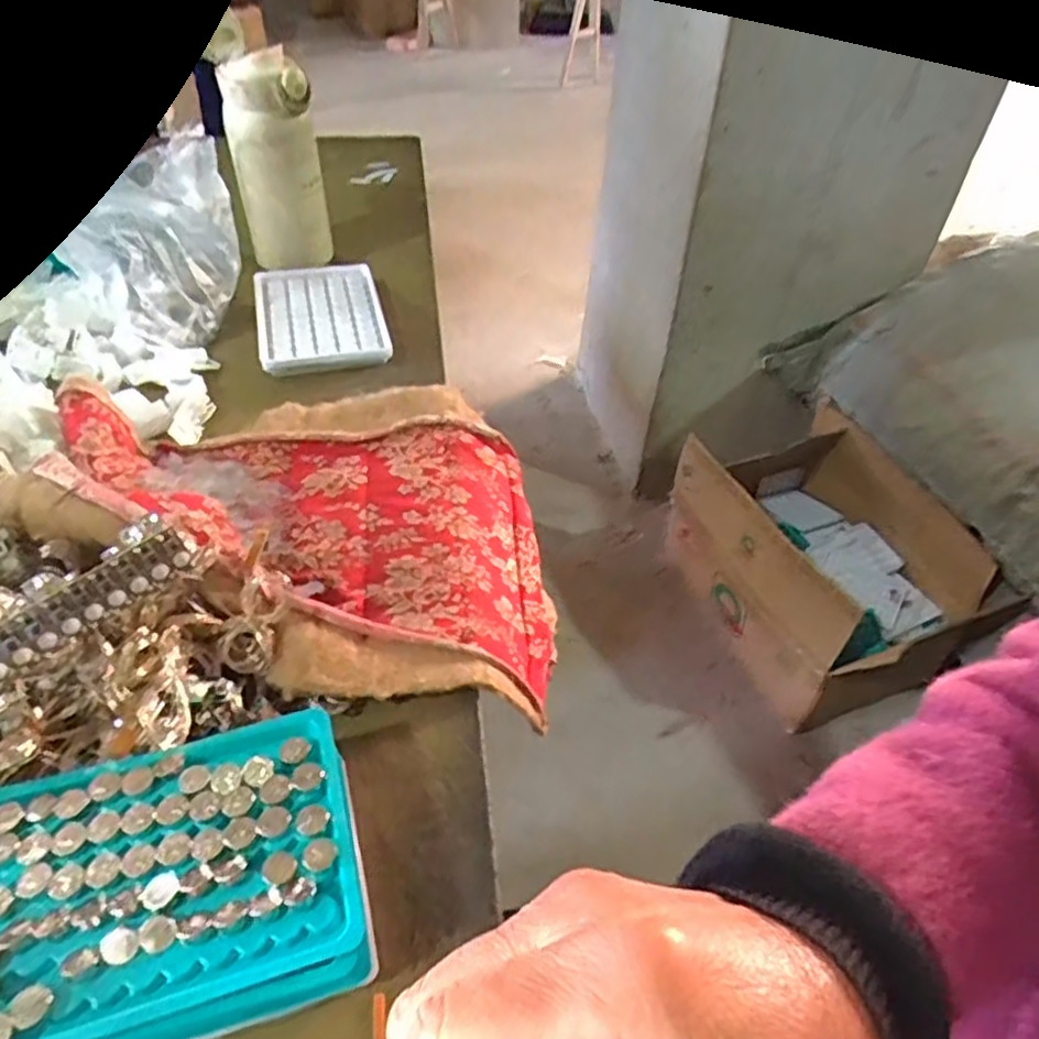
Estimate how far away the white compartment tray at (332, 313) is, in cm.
60.2
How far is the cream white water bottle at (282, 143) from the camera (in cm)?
61.7
